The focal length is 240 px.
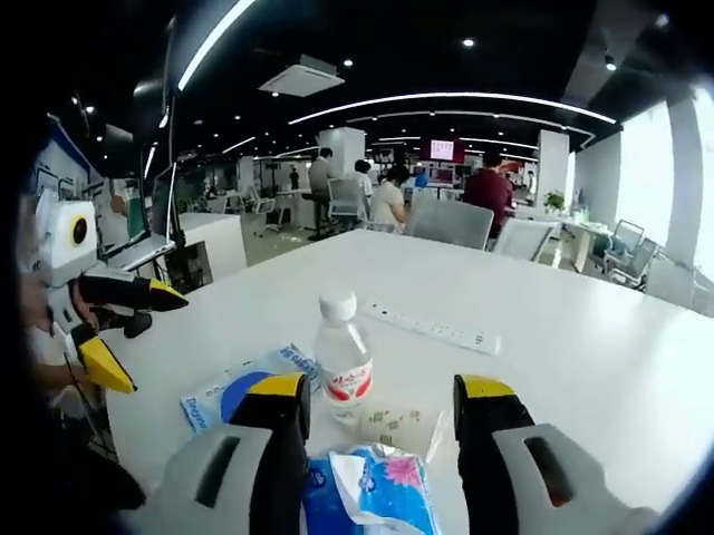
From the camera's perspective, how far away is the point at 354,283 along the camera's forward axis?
2.048 feet

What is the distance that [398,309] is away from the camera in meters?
0.510

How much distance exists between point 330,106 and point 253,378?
5.176 meters

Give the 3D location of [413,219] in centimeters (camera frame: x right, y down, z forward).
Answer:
(19.2, -28.5, 124.6)

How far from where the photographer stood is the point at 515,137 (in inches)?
171.62

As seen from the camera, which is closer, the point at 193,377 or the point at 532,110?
the point at 193,377

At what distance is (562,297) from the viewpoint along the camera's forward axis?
53.9cm

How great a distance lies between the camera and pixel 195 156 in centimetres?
386.2

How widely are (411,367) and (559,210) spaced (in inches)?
136.43

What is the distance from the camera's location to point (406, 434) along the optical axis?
0.621 feet

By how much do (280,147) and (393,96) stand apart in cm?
325.4

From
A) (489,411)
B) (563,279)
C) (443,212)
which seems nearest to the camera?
(489,411)

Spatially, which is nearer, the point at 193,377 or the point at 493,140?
the point at 193,377

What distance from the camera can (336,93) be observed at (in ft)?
11.497

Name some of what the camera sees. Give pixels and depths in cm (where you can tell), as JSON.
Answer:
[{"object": "flat packet", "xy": [240, 390], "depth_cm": 26.4}, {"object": "power strip", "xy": [430, 323], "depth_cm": 45.8}, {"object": "tissue pack", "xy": [368, 490]}, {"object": "bottle", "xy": [344, 367], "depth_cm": 20.1}]

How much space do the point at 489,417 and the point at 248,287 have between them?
66.2cm

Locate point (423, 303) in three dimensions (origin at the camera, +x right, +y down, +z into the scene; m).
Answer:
(0.104, 0.072, 0.530)

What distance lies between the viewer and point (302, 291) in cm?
57.6
